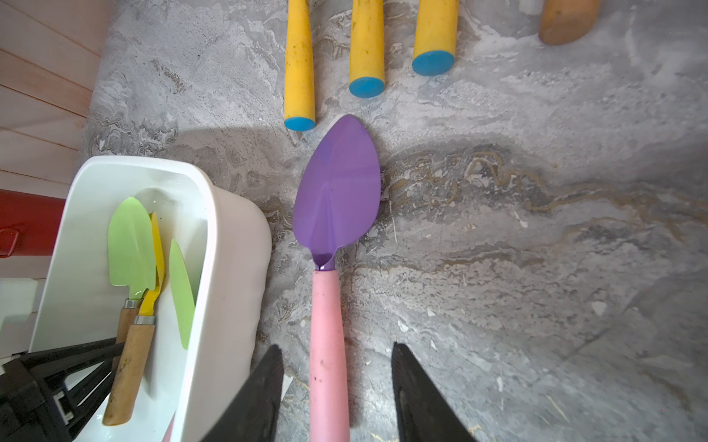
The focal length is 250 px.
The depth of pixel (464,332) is 141 mm.
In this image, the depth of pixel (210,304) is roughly 140 mm.
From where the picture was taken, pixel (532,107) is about 140 mm away.
